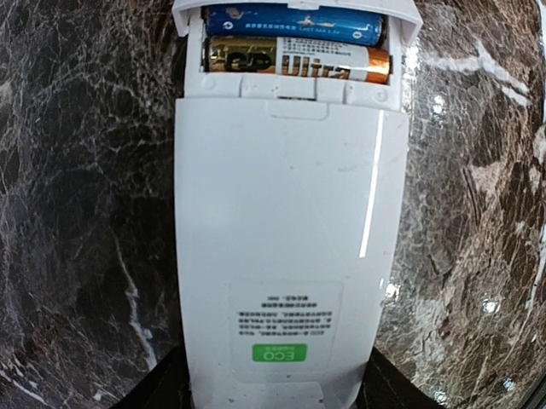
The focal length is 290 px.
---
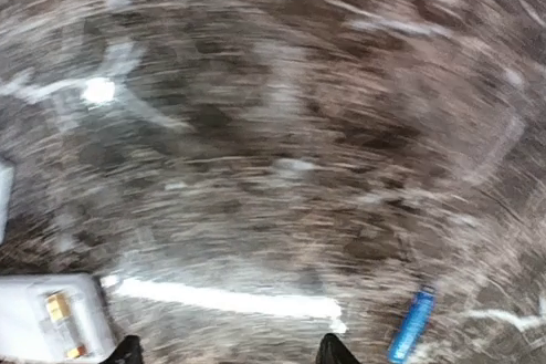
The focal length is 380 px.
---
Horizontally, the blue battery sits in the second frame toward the right.
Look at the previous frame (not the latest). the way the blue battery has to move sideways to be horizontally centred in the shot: left.
